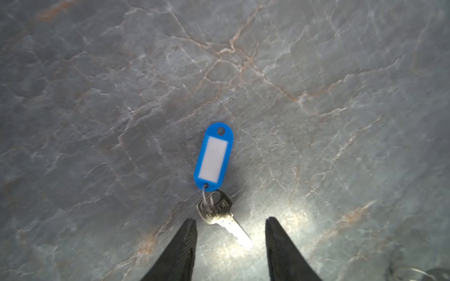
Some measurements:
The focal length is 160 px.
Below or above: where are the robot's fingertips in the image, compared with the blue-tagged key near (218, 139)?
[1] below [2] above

1

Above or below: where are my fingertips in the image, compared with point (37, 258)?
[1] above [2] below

1

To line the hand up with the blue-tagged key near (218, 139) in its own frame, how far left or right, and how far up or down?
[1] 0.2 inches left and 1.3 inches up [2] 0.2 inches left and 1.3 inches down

1

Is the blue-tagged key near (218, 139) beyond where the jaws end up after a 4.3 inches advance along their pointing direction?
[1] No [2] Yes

1

